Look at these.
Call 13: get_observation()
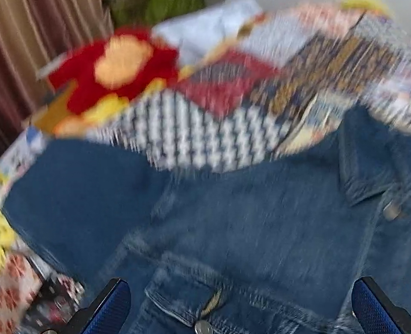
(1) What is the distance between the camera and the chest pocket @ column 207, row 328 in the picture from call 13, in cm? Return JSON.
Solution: {"value_cm": 16.7}
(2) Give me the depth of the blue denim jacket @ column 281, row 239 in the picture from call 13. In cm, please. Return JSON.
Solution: {"value_cm": 21.8}
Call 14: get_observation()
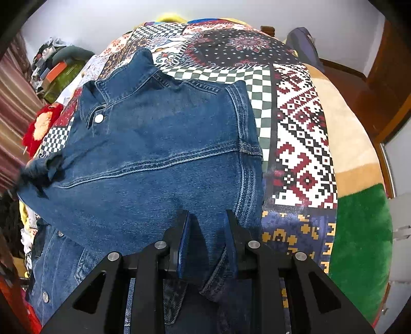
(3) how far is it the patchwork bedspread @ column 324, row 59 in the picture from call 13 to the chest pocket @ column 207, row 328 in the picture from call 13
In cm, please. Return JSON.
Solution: {"value_cm": 50.0}
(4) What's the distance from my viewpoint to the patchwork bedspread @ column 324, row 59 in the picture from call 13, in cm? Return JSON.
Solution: {"value_cm": 45.6}
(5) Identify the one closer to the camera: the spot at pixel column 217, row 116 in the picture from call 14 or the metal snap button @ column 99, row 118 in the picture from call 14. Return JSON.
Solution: {"value": "spot at pixel column 217, row 116 in the picture from call 14"}
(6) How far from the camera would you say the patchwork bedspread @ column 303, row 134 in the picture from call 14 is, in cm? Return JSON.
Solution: {"value_cm": 15.4}
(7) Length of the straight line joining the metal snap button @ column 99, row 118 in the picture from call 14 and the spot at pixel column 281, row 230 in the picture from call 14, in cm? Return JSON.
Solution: {"value_cm": 31.4}
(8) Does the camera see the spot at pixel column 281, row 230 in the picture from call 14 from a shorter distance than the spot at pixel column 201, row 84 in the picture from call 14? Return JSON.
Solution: {"value": true}
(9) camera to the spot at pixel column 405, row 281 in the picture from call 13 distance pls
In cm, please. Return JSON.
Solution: {"value_cm": 15.8}
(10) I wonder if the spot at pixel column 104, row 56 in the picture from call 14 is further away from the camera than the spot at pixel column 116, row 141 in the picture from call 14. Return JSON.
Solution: {"value": true}
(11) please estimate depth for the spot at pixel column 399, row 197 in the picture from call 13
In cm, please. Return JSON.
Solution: {"value_cm": 19.8}
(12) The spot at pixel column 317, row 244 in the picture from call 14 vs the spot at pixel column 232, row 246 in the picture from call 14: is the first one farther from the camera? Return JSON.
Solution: {"value": true}
